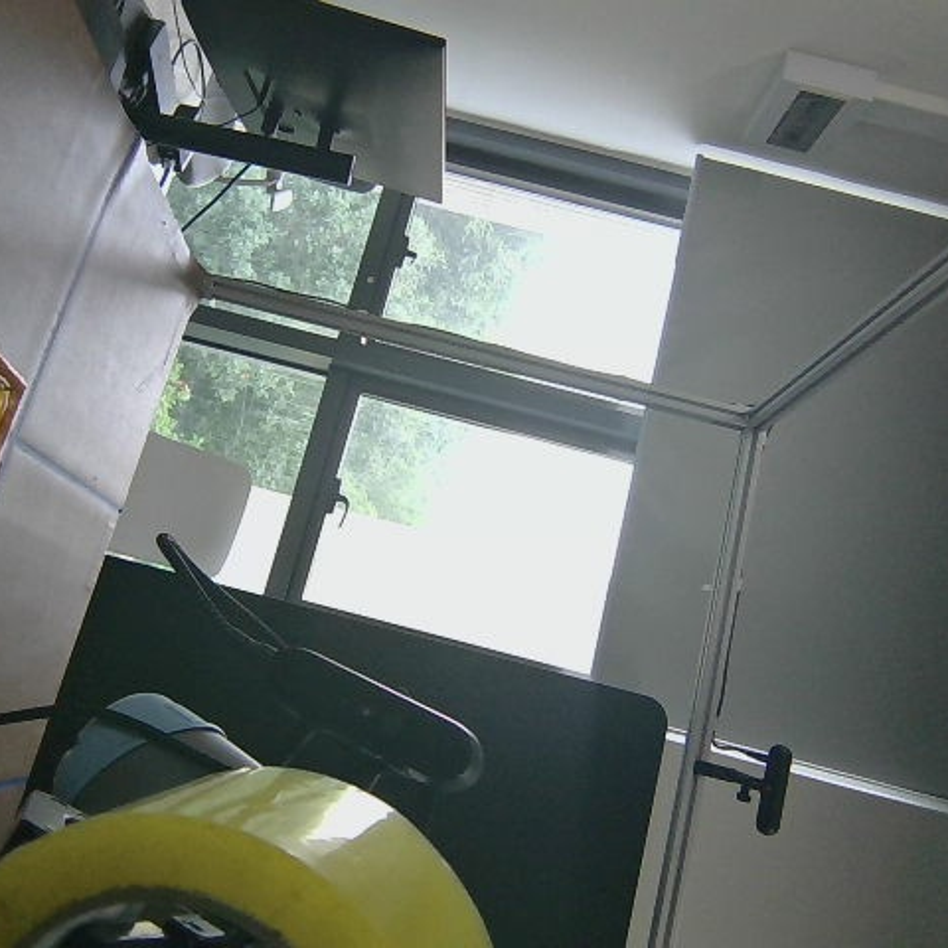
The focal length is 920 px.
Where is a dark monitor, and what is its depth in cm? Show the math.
Position in the image: (320, 78)
Edge pixels: (203, 48), (442, 122)
Size in the image = sqrt((442 - 203)^2 + (122 - 48)^2) = 250 px
Physical size ≈ 31.9 cm
Distance = focal length * physical size / size in the image = 920 * 31.9 / 250 = 117.4 cm
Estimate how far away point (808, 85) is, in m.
2.454
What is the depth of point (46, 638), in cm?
124.6
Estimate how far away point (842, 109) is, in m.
2.559
